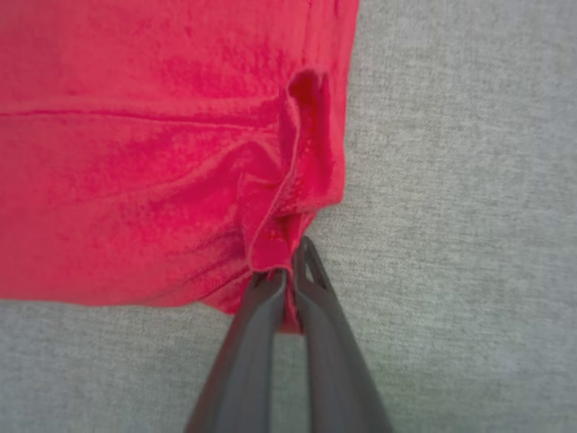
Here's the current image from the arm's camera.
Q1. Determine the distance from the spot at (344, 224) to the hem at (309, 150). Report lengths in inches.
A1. 1.1 inches

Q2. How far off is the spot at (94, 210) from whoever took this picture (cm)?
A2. 9.5 centimetres

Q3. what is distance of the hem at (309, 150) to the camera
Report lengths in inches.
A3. 3.7 inches

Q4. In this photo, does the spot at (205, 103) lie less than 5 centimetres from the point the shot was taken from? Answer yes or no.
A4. No

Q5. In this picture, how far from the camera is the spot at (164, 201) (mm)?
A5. 95 millimetres

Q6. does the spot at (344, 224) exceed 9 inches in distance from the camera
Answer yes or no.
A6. No

